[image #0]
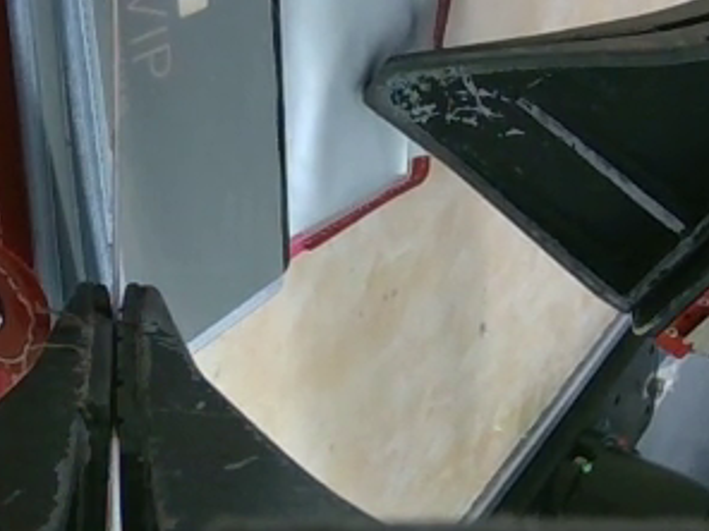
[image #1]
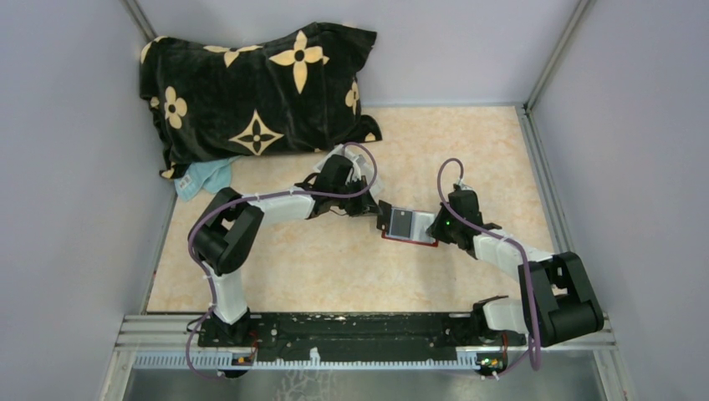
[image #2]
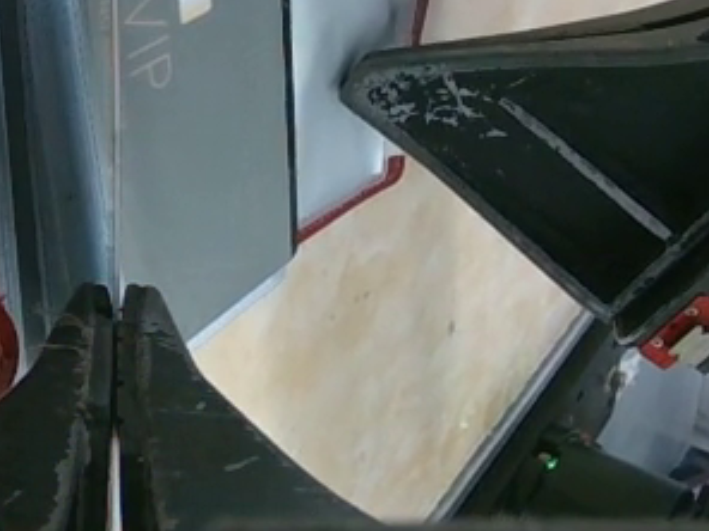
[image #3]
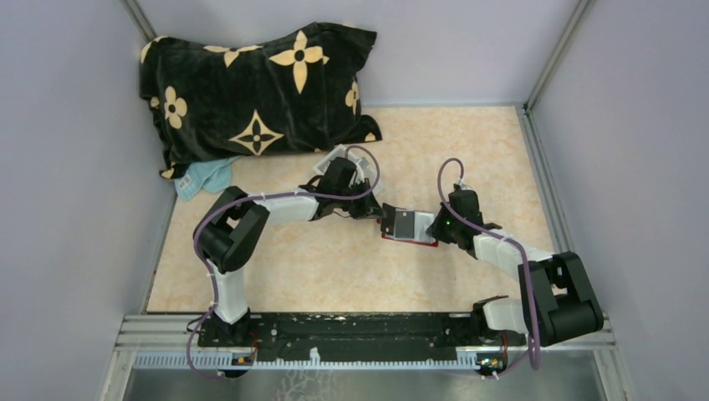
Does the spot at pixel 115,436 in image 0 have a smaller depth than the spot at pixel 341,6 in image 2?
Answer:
Yes.
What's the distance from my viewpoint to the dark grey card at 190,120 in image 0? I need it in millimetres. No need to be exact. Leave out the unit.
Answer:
195
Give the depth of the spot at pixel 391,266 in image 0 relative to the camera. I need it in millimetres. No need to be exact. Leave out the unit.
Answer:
325
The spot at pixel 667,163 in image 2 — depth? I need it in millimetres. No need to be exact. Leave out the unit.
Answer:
242
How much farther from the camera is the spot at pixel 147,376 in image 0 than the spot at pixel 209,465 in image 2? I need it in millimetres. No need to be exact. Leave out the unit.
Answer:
21
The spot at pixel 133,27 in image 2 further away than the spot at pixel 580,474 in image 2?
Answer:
No.
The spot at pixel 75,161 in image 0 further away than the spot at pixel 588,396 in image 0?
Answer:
No.
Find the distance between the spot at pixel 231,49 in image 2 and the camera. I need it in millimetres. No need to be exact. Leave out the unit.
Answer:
192
